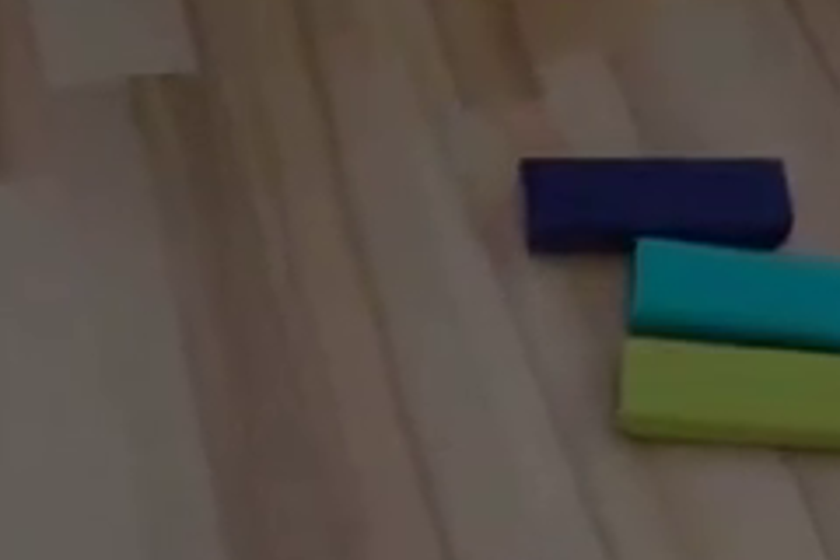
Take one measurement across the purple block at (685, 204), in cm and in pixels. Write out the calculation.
Physical size ≈ 7.4 cm
Endpoints: (526, 204), (789, 204)
Size in the image = 789 − 526 = 263 px
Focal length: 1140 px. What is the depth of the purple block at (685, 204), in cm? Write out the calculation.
Distance from the camera = focal length × physical size / size in the image = 1140 × 7.4 / 263 = 32.1 cm
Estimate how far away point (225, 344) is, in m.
0.29
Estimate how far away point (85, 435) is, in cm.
27.9
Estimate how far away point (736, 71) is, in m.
0.35
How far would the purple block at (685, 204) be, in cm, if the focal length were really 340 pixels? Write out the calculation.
Distance from the camera = focal length × physical size / size in the image = 340 × 7.4 / 263 = 9.6 cm
